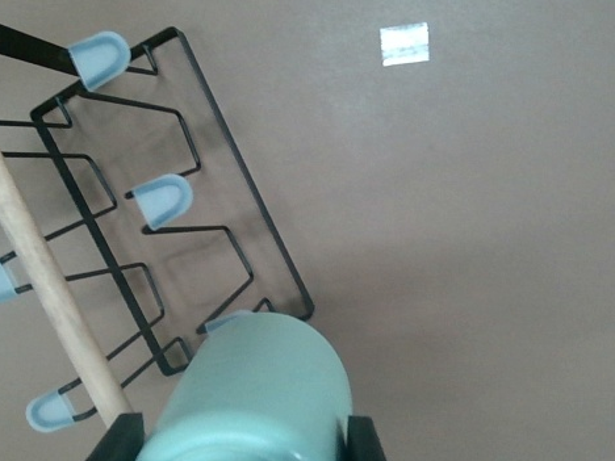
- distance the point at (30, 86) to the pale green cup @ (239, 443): 36 cm
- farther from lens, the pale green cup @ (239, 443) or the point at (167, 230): the point at (167, 230)
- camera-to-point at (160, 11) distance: 36 cm
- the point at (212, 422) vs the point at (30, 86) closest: the point at (212, 422)
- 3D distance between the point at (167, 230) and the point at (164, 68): 12 cm
